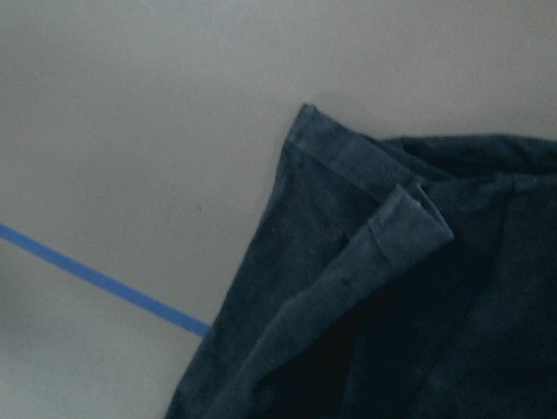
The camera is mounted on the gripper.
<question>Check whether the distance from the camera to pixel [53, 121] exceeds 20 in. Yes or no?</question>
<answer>No.</answer>
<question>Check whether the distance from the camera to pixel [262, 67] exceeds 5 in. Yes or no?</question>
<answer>Yes.</answer>
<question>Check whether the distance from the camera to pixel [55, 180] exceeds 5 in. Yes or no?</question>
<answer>Yes.</answer>
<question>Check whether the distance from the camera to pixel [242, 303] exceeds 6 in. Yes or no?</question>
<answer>Yes.</answer>
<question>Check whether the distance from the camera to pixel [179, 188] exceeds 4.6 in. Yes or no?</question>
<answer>Yes.</answer>
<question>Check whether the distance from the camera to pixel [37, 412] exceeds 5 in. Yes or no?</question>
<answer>Yes.</answer>
